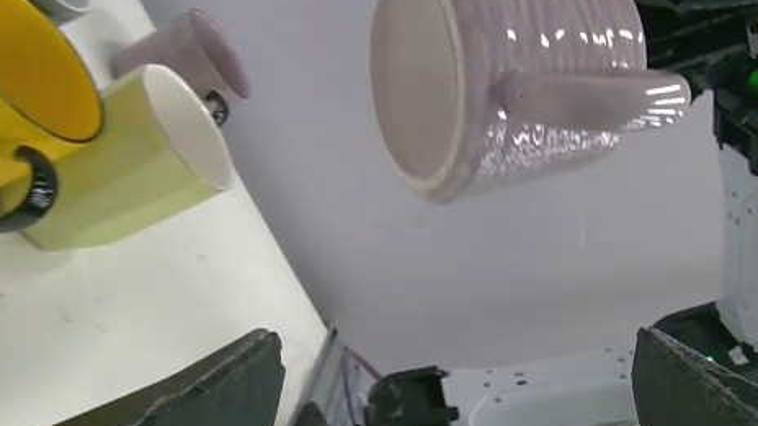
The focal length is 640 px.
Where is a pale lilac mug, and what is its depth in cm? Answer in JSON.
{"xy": [510, 75], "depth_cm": 21.7}
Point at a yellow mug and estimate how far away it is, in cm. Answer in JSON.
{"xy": [17, 71], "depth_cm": 34.3}
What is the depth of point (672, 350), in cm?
12.4
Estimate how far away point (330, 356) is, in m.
0.766
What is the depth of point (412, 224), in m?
0.815
